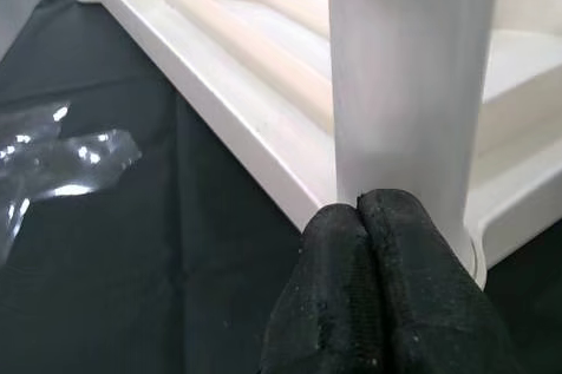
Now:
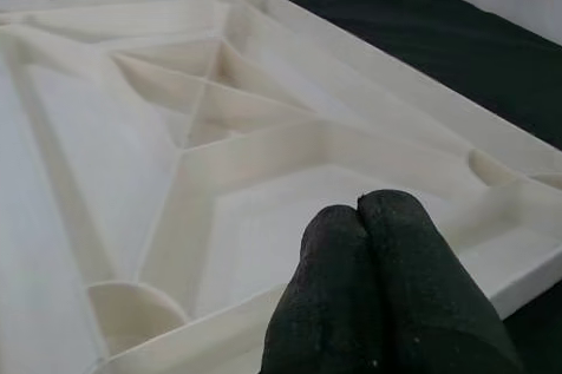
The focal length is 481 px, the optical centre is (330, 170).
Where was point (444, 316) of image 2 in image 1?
on the gripper
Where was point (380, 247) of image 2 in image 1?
on the gripper
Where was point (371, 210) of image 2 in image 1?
on the gripper
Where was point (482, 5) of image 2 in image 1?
out of view
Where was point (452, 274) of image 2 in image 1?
on the gripper
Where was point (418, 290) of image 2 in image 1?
on the gripper
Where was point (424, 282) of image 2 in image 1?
on the gripper
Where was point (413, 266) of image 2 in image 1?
on the gripper
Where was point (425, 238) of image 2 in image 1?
on the gripper
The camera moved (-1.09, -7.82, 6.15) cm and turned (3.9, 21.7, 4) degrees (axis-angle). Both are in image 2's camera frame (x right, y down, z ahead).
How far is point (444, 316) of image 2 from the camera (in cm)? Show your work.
Match in image 1: it moves with the camera, so can't triangulate
Estimated depth ~ 6.0 cm
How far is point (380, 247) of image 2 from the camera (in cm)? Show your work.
Match in image 1: it moves with the camera, so can't triangulate
Estimated depth ~ 7.4 cm
